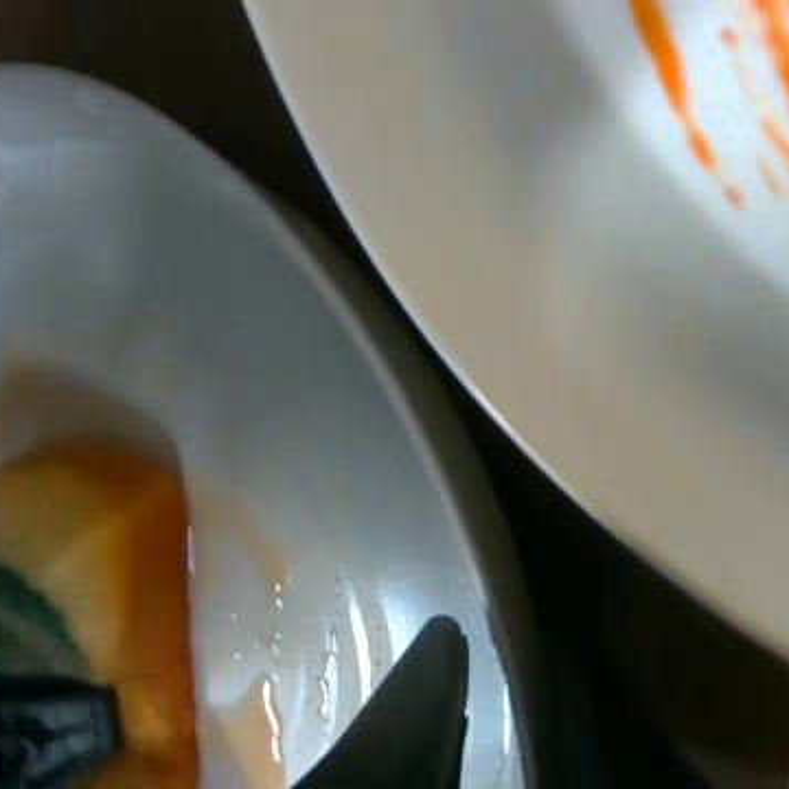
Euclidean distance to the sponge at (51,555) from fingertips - 8.2 cm
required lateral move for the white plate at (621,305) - Right
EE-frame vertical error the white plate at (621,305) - 4.9 cm up
